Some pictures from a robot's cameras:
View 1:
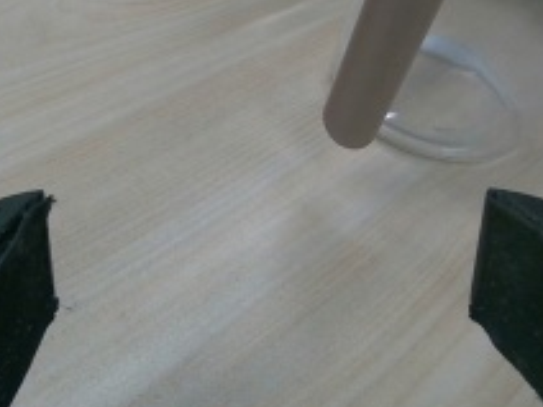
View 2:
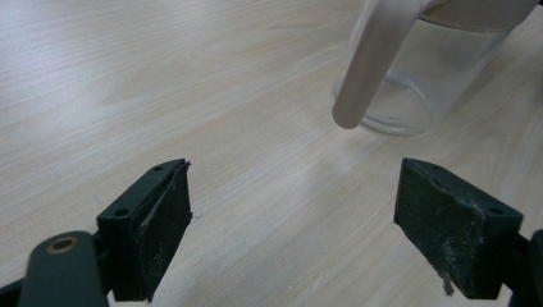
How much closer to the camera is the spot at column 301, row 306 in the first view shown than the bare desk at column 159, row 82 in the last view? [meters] 0.039 metres.
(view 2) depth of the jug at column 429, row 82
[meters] About 0.156 metres.
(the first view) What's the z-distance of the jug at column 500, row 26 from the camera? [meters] About 0.164 metres.
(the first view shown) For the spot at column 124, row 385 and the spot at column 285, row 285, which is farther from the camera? The spot at column 285, row 285.
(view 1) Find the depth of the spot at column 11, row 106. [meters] About 0.182 metres.
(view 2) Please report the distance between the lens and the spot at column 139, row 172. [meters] About 0.151 metres.
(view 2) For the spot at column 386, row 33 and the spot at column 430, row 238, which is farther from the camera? The spot at column 386, row 33.
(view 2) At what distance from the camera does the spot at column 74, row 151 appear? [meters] About 0.154 metres.
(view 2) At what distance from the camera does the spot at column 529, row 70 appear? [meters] About 0.264 metres.
